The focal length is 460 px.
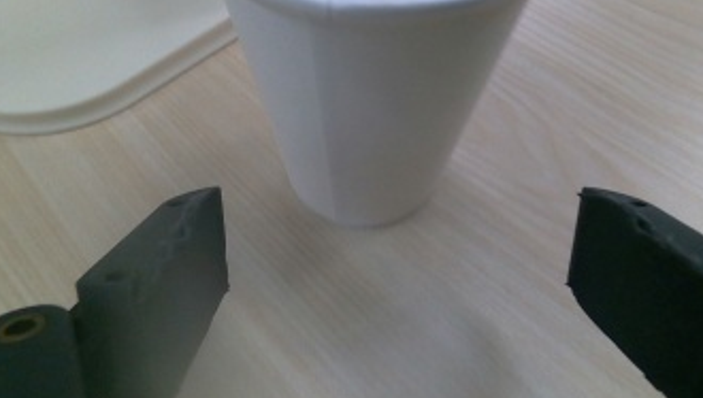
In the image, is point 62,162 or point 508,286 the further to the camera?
point 62,162

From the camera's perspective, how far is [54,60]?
18.0 cm

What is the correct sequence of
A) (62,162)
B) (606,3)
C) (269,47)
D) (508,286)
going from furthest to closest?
(606,3)
(62,162)
(508,286)
(269,47)

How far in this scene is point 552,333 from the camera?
13.6 cm

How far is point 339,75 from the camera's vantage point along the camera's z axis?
0.09 metres

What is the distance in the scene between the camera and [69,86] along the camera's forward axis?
17.3 cm

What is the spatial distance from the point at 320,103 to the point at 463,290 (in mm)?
76

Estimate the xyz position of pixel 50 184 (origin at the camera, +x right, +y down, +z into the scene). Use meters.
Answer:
(-0.105, -0.005, 0.161)

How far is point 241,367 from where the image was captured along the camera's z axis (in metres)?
0.13

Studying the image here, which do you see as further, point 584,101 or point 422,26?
point 584,101

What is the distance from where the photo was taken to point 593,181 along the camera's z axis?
6.44 inches

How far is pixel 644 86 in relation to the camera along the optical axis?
0.19 meters

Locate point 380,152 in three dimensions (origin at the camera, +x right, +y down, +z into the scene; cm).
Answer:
(0.7, -1.2, 11.7)

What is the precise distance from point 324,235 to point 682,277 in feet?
0.33

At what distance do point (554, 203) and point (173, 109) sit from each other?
0.14 metres

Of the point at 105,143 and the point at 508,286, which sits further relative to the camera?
the point at 105,143

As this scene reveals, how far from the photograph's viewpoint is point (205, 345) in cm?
13.4

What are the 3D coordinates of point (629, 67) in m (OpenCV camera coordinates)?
(0.119, -0.057, 0.195)

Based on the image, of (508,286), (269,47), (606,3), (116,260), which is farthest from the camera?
(606,3)

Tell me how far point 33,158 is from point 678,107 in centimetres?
24.8

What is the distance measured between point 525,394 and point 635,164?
3.79 inches

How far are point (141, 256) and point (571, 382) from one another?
0.387 ft

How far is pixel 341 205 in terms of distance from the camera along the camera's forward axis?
143 millimetres
